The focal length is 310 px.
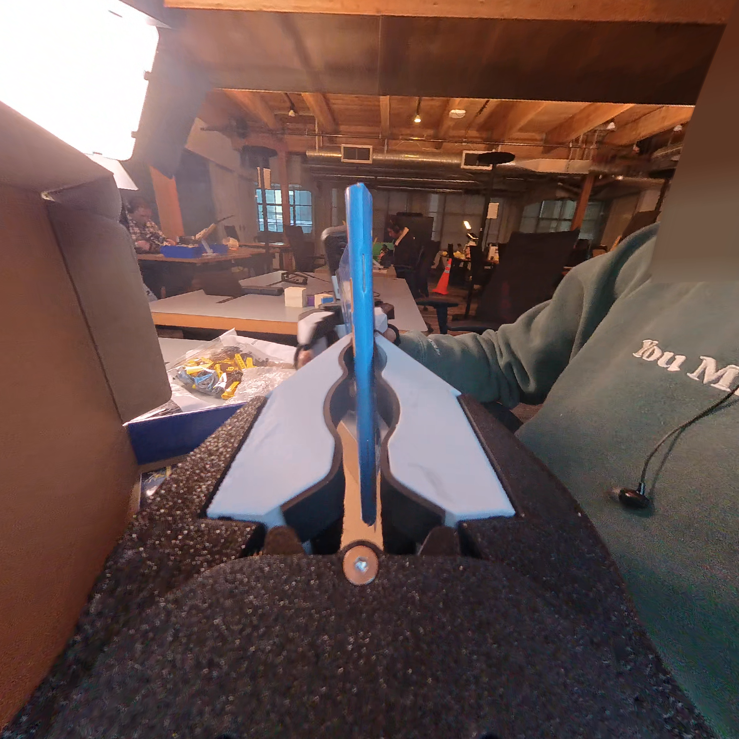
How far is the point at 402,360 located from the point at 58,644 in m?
0.226

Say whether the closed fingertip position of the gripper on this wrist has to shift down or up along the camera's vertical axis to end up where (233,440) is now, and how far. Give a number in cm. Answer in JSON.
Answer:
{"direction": "down", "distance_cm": 3.3}

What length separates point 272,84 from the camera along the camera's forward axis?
3.399 metres

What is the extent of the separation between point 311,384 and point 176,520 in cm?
5.1

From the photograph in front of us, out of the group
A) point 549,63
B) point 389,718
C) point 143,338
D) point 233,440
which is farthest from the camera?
point 549,63

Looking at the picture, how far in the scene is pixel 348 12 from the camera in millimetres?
2979

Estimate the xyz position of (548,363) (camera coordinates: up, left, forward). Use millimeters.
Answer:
(8, -240, 416)

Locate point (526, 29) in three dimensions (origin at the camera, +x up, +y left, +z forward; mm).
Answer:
(3227, -1492, 2942)

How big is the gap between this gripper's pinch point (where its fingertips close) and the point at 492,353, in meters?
0.370

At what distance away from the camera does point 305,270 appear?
3.373 meters

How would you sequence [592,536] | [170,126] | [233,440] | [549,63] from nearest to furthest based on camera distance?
[592,536] < [233,440] < [170,126] < [549,63]

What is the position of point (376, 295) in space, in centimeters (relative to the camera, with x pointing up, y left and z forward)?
(28.3, -2.6, 118.2)

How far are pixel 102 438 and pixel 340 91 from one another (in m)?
4.353

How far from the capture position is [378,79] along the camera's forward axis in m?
3.244

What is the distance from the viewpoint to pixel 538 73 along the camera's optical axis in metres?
3.098

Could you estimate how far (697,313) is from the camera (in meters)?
0.237

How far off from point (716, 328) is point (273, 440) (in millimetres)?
311

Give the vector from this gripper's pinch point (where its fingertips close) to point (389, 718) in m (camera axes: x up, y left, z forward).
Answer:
(-0.057, -0.002, -0.115)

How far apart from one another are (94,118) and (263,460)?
2.547 ft

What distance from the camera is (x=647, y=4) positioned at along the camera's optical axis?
2.765 meters

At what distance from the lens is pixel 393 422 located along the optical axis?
9.4 cm

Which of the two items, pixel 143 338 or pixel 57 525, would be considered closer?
pixel 57 525

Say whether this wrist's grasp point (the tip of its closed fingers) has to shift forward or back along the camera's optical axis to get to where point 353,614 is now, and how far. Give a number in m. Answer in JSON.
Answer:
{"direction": "back", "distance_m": 0.106}

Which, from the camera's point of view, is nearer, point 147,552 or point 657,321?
point 147,552

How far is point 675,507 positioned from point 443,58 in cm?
435.3

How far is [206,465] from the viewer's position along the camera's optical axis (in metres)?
0.074

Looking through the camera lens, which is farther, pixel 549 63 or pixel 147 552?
pixel 549 63
